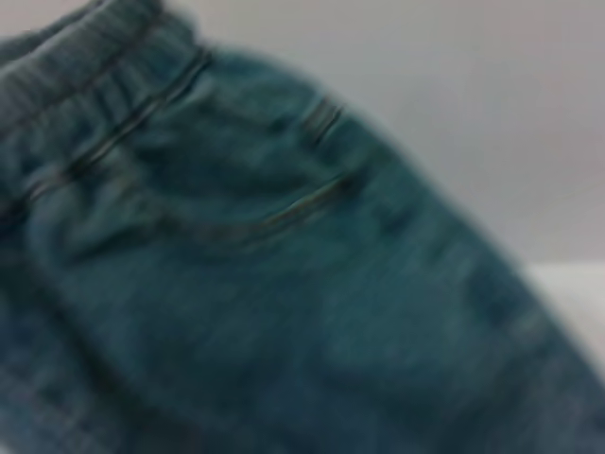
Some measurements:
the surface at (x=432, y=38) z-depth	30.7 cm
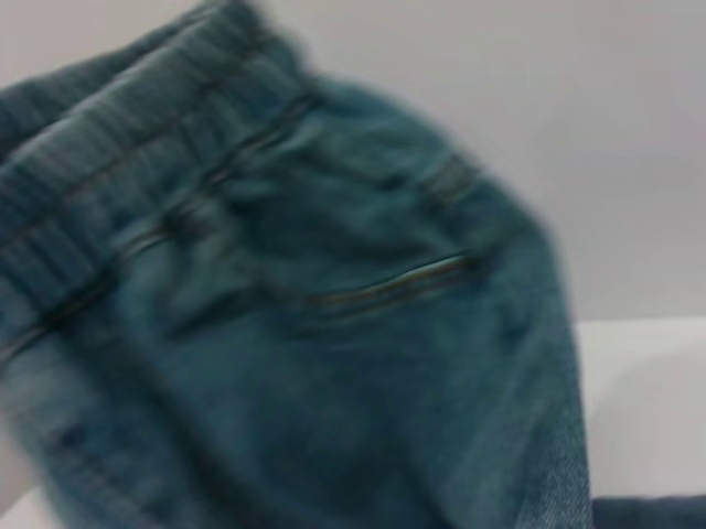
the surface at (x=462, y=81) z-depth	32.0 cm
